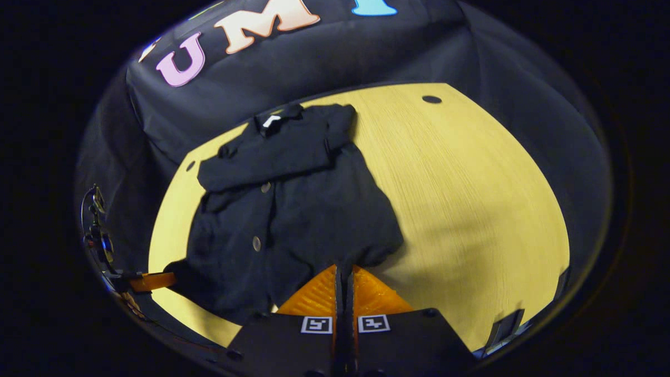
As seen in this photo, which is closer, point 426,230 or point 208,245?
point 426,230

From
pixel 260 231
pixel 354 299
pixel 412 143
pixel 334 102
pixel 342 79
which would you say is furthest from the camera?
pixel 342 79

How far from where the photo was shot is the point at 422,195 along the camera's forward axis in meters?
0.238

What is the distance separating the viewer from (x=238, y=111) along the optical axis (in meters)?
0.655

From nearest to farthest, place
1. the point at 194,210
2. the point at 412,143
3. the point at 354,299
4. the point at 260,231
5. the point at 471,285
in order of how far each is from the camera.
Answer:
the point at 354,299 < the point at 471,285 < the point at 260,231 < the point at 412,143 < the point at 194,210

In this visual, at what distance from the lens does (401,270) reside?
183mm

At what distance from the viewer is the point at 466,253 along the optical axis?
168 millimetres

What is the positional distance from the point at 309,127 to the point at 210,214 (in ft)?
0.985

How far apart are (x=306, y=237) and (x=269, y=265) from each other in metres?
0.067

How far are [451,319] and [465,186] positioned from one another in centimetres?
20.9

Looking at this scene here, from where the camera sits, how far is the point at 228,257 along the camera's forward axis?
0.788 feet

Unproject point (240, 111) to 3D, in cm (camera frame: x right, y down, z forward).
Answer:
(-40.2, -39.0, 65.6)

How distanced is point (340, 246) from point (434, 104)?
44.8cm

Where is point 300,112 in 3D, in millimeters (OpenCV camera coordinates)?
(-93, -235, 457)

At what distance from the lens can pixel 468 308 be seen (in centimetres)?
12.3

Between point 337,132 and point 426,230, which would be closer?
point 426,230

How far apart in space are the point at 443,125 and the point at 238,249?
467 mm

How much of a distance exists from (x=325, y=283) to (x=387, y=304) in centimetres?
4.6

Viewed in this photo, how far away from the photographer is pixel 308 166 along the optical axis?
303mm

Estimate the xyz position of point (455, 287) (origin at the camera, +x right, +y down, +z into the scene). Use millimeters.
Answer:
(140, 125, 148)

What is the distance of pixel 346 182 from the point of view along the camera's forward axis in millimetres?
280

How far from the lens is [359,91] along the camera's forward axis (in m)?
0.518

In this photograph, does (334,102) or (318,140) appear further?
(334,102)
